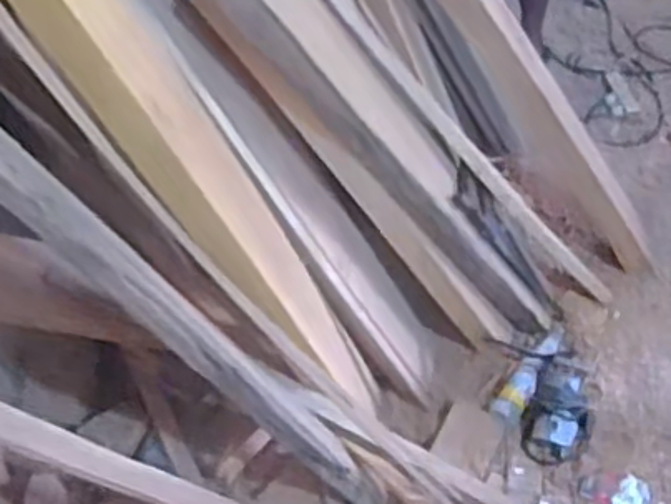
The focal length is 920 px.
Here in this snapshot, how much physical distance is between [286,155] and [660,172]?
1.132 m

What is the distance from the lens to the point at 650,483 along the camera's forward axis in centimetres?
167.7

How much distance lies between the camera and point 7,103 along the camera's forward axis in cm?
165.5

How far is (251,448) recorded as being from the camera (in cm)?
165.8

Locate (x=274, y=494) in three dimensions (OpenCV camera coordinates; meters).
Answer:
(-0.104, 0.431, 1.672)

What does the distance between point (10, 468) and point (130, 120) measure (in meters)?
0.850

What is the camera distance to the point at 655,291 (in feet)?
6.263

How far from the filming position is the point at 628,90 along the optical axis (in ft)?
7.541

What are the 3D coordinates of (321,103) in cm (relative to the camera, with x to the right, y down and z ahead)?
(-1.9, -22.0, 139.3)

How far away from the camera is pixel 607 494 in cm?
167.2

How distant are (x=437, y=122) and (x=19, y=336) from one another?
0.844m

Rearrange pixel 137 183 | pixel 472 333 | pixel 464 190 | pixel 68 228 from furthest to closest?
1. pixel 472 333
2. pixel 464 190
3. pixel 137 183
4. pixel 68 228

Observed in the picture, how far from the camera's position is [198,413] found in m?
1.754

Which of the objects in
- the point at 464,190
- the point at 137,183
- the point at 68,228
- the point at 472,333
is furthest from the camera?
the point at 472,333

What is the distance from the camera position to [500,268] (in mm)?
1724

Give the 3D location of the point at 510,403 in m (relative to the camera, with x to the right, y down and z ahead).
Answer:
(0.341, 0.296, 1.772)

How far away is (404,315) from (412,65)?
1.637 ft

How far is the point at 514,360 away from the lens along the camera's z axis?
1826 millimetres

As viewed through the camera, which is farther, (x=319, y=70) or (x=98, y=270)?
(x=319, y=70)

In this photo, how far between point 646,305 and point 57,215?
1.277 metres

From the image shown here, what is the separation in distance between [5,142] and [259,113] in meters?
0.430

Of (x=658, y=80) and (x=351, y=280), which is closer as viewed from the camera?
(x=351, y=280)

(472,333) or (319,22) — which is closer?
(319,22)
